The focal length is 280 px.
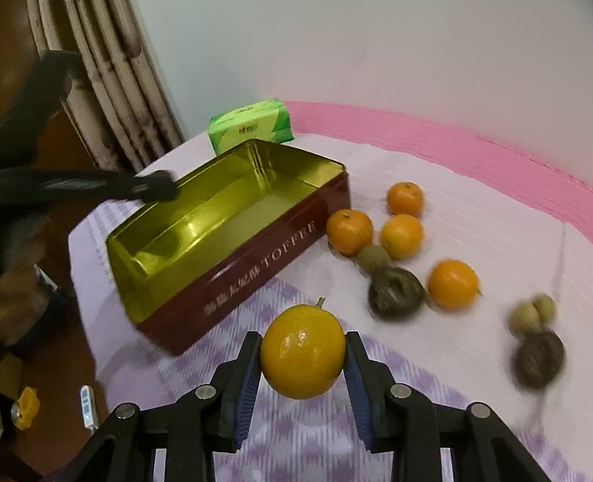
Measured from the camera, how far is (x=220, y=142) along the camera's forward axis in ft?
1.357

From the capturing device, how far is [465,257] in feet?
0.689

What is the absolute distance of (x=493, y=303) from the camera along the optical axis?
17.4 cm

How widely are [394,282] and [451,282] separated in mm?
42

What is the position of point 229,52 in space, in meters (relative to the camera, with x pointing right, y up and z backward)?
(-0.187, 0.533, -0.623)

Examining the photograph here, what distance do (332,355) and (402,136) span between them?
0.388 meters

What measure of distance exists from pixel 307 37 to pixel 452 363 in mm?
599

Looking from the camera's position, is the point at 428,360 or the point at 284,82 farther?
the point at 284,82

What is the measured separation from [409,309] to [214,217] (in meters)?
0.244

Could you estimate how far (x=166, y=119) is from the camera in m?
1.083

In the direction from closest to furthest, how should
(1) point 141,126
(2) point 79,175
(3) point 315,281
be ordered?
(2) point 79,175 < (3) point 315,281 < (1) point 141,126

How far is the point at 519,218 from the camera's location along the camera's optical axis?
227mm

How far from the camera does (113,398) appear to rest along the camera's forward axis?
0.178 meters

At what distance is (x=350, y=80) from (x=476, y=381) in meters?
0.534

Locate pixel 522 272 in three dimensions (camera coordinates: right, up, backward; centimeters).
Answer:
(20.2, -2.2, -18.4)

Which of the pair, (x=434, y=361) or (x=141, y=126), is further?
(x=141, y=126)

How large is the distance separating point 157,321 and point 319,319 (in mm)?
133

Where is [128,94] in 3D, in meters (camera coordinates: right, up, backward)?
(-0.725, 0.658, -0.913)

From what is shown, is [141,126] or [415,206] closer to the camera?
[415,206]

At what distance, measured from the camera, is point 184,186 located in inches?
12.80

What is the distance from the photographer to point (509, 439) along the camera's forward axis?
42 mm

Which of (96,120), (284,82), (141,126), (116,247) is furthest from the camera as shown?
(141,126)

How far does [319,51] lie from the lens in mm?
469
